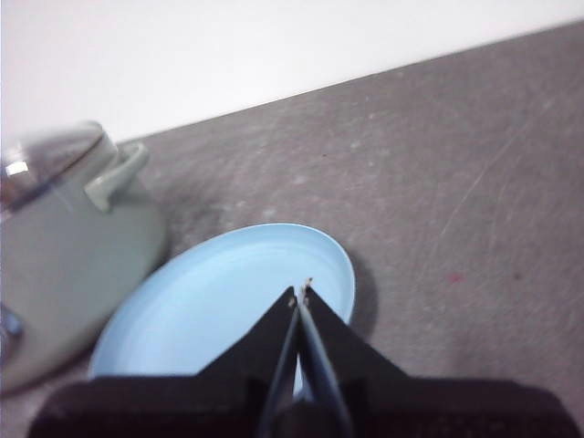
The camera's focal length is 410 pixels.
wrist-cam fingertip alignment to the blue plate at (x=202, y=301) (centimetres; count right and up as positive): -8, -12
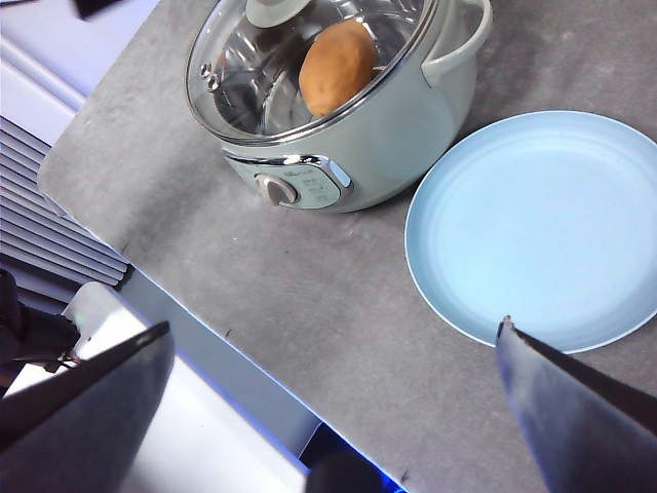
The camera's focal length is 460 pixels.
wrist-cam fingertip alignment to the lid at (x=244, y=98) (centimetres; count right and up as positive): -9, 4
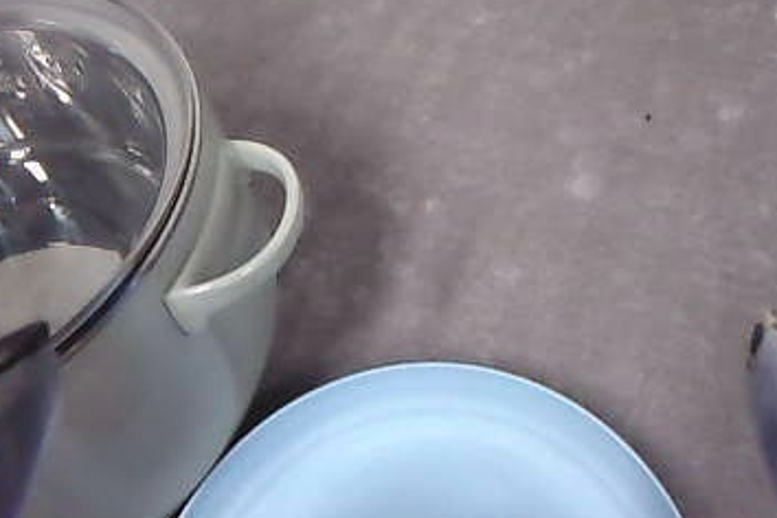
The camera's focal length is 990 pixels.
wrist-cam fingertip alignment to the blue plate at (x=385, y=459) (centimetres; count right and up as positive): -1, -19
